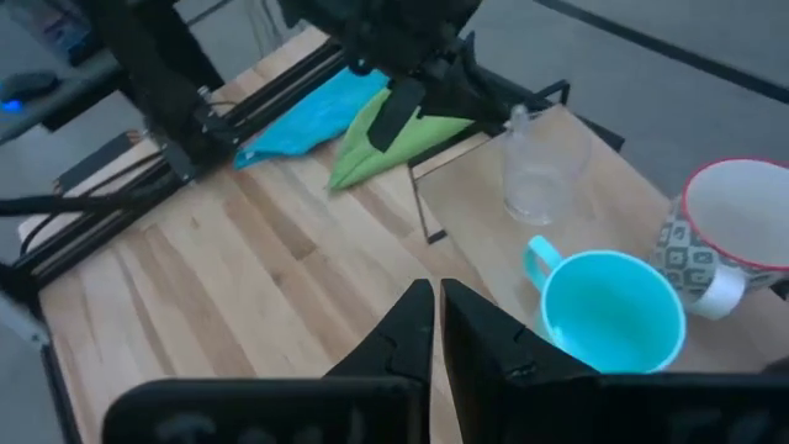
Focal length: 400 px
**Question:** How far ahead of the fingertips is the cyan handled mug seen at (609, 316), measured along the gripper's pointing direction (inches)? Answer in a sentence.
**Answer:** It's 6.7 inches.

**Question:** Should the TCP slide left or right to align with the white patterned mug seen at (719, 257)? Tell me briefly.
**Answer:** Right, judging by the image.

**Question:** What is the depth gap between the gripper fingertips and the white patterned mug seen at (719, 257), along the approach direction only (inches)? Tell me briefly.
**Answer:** Close to 5.3 inches.

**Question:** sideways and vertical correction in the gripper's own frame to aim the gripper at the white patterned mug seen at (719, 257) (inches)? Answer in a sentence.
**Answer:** It's 7.7 inches right and 2.1 inches down.

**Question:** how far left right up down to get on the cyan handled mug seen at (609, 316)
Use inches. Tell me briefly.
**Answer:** Just 6.1 inches right and 4.7 inches down.

